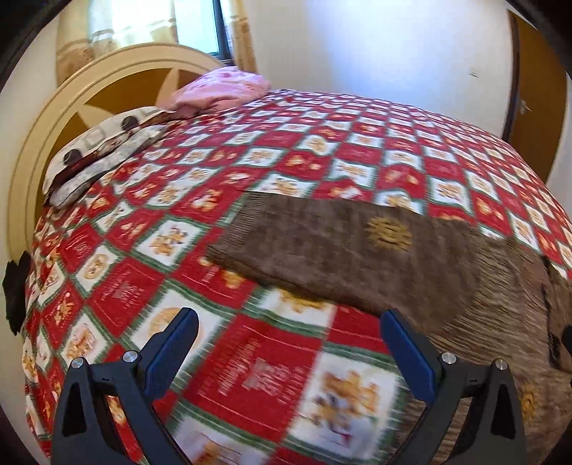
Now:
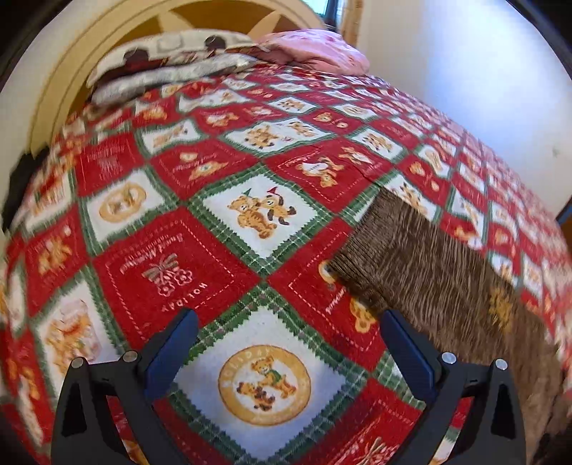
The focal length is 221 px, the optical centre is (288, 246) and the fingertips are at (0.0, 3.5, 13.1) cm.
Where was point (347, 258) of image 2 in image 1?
[212, 248]
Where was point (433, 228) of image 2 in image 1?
[298, 200]
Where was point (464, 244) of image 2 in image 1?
[335, 199]
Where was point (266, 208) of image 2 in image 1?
[170, 238]
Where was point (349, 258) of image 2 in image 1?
[215, 247]
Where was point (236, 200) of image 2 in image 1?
[154, 241]
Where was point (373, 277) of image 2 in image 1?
[234, 252]
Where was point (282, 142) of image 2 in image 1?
[182, 192]
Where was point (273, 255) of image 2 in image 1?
[174, 262]
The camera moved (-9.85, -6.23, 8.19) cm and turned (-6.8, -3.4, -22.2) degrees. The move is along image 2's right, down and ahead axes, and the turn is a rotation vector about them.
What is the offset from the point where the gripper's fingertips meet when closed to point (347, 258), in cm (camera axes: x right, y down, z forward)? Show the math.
Match in image 1: (212, 248)
Lens distortion: small
Corrected for the turn = (212, 248) rotated by (6.8, 3.4, 22.2) degrees = (235, 196)
Disparity in x = 235 - 347 = -112 px
Pixels from centre = 235 - 288 = -53 px
Depth = (focal length * move right - pixels from centre * move ahead) / disparity = (221 * (-9.85) - (-53) * 8.19) / (-112) = (-2176.85 - (-434.07)) / (-112) = -1742.78 / (-112) = 15.6 cm
Right of the camera = (x - centre x) * depth / focal length = (347 - 288) * 15.6 / 221 = 4.2 cm
Down from the camera = (y - centre y) * depth / focal length = (258 - 246) * 15.6 / 221 = 0.8 cm
Offset = (right, down, depth) - fingertips = (4.2, 0.8, 15.6) - (0.0, 3.5, 13.1) = (4.2, -2.7, 2.5) cm
Would the fingertips close on that exact spot? no
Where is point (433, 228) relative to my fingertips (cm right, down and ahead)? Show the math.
Match in image 1: (298, 200)
Lens distortion: too large to triangulate
Depth ~ 20.0 cm
Right of the camera ~ 15.7 cm
Down from the camera ~ -2.0 cm
Offset = (right, down, depth) - fingertips = (15.7, -2.0, 20.0) - (0.0, 3.5, 13.1) = (15.7, -5.5, 6.9) cm
Would the fingertips close on that exact spot? no
